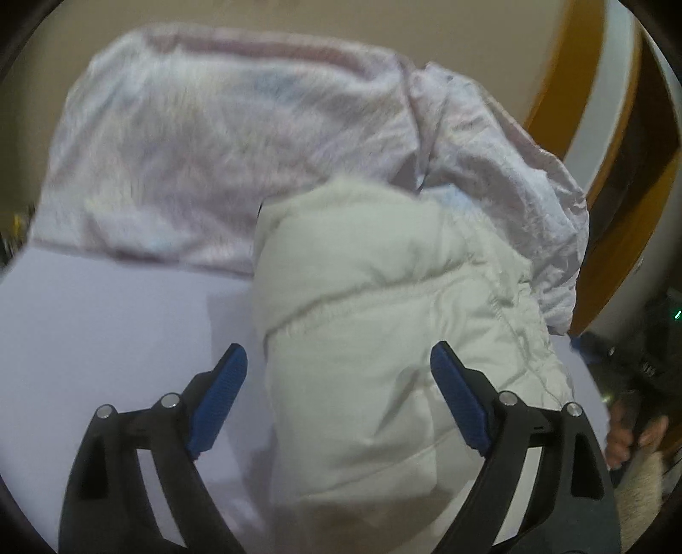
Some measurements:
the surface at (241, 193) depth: 10.1 inches.
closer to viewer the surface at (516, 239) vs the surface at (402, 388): The surface at (402, 388).
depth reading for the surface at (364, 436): 4.2 inches.
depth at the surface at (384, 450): 4.1 inches.
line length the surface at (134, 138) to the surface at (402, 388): 13.9 inches.
